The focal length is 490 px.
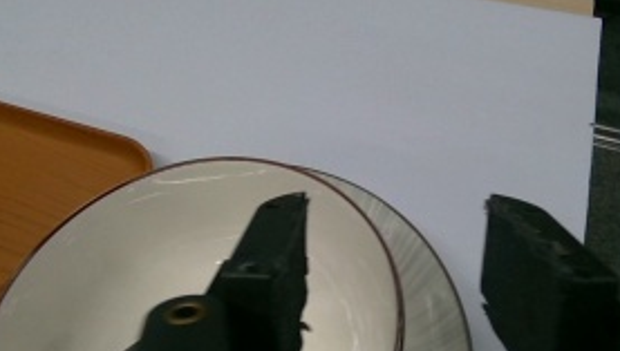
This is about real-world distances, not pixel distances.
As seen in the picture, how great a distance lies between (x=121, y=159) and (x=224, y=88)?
0.082 m

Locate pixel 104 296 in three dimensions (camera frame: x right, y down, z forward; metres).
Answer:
(-0.068, 0.040, 0.166)

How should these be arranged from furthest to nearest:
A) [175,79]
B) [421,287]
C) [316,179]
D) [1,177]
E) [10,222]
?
[175,79] > [1,177] > [10,222] > [421,287] > [316,179]

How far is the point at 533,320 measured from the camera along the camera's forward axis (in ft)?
0.247

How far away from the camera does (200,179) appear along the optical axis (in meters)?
0.175

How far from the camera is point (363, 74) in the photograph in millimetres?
324

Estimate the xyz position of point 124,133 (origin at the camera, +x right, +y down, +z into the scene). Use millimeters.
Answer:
(-110, -25, 302)

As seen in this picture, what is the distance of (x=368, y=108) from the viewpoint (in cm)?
30.0

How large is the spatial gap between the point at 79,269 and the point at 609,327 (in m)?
0.150

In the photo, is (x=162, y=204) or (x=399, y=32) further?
(x=399, y=32)

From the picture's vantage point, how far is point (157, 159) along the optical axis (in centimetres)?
28.4

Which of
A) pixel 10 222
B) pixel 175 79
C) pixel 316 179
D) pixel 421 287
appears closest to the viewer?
pixel 316 179

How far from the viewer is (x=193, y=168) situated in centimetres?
17.4

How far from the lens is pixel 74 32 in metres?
0.384

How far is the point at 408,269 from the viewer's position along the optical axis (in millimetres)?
194

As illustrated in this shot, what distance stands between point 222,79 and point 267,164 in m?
0.175

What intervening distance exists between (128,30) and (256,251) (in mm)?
347

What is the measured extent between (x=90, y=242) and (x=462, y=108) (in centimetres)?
22.1

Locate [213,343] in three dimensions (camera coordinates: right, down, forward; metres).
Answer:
(-0.012, 0.021, 0.062)

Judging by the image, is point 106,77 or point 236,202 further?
point 106,77

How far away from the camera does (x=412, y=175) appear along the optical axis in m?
0.260

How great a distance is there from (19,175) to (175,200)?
154 mm

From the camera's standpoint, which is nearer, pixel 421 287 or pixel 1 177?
pixel 421 287
